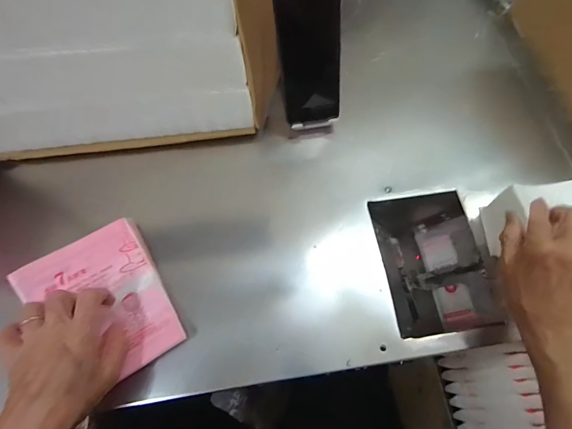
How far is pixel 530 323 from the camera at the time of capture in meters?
0.297

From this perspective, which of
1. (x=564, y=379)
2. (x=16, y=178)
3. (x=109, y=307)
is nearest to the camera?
(x=564, y=379)

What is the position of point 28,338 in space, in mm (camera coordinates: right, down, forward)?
(-229, 111, 312)

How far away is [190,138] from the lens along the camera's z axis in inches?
18.57

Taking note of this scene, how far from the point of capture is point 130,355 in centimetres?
34.7

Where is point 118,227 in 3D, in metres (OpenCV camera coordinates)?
(-0.194, 0.015, 0.400)

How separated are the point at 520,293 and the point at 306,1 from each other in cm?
37.7

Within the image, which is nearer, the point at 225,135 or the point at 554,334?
the point at 554,334

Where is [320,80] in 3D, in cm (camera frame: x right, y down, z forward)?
(4.6, -17.5, 42.4)

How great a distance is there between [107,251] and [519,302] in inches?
17.44

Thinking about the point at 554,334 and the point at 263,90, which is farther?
the point at 263,90

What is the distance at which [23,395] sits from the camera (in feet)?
0.901

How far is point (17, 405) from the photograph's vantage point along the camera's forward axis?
271 millimetres

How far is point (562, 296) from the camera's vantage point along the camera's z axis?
0.283m

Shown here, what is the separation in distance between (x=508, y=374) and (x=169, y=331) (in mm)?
406

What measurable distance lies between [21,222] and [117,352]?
0.353 m

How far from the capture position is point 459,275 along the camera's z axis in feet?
1.647

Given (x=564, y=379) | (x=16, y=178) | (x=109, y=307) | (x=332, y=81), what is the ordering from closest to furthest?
(x=564, y=379), (x=109, y=307), (x=332, y=81), (x=16, y=178)

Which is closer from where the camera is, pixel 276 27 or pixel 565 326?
pixel 565 326

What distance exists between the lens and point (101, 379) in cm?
29.9

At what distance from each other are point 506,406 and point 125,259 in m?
0.488

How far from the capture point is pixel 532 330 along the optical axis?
29.6cm

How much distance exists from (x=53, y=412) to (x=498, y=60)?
2.387ft
